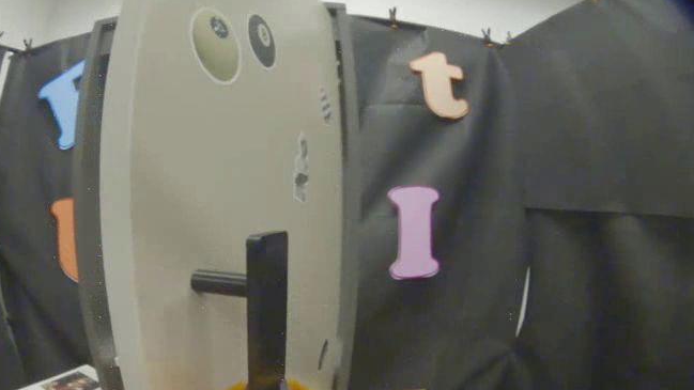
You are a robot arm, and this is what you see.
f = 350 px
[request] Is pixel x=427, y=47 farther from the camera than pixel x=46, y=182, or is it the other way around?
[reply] I'd go with pixel x=427, y=47.
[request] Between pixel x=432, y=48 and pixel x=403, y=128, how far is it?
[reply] About 41.0 cm, straight-line.
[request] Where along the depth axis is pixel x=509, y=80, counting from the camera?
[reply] I'd say 116.3 cm.
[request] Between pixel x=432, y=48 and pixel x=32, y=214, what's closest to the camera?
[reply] It's pixel x=32, y=214.
